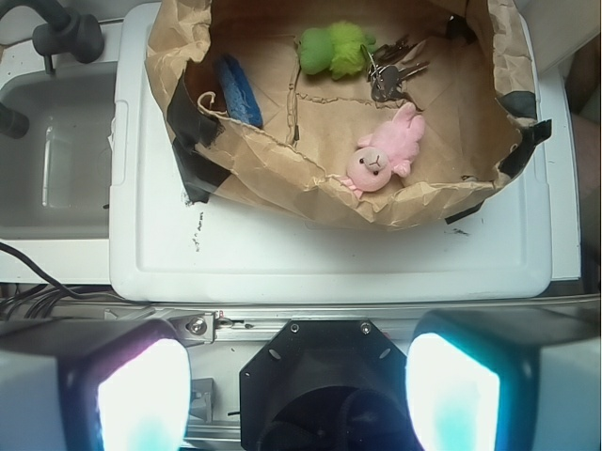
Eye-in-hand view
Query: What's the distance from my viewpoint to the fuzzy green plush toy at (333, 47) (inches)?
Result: Approximately 10.1 inches.
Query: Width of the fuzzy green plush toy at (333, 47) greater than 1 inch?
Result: Yes.
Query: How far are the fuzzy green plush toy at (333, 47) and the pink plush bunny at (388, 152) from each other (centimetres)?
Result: Approximately 10.1 centimetres.
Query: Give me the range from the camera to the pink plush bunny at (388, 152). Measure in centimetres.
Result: Approximately 25.2 centimetres.
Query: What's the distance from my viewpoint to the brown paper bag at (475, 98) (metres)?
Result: Approximately 0.265 metres.
